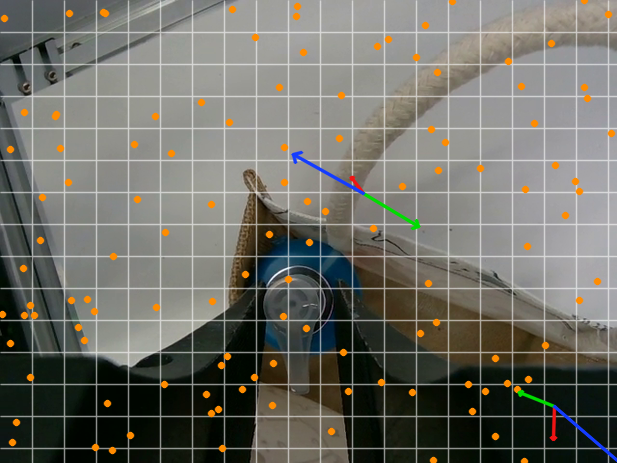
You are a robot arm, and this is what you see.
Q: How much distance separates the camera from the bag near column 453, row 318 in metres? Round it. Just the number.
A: 0.29
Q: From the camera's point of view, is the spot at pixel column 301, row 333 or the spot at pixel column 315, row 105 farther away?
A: spot at pixel column 315, row 105
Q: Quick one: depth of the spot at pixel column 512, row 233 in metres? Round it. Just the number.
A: 0.30
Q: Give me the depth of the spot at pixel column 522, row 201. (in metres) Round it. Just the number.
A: 0.31
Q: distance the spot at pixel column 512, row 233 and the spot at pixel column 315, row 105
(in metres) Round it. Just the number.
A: 0.20
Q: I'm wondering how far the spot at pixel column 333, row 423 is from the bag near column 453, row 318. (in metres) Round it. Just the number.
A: 0.12
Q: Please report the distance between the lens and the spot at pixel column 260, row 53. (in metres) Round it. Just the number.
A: 0.34
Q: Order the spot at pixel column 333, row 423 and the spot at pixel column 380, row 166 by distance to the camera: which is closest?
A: spot at pixel column 333, row 423
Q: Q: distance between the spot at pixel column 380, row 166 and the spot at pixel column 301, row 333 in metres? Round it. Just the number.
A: 0.22
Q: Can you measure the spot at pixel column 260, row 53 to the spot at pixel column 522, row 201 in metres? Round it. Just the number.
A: 0.26
